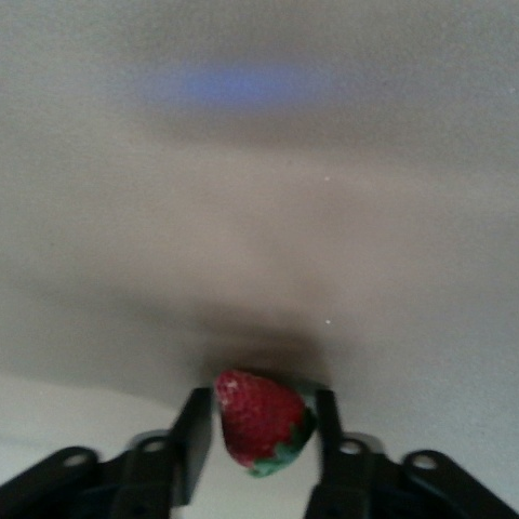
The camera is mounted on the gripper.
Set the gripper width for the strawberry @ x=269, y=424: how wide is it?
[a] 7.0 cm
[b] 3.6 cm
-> b
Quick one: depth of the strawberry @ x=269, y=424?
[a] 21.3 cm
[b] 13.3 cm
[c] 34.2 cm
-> b
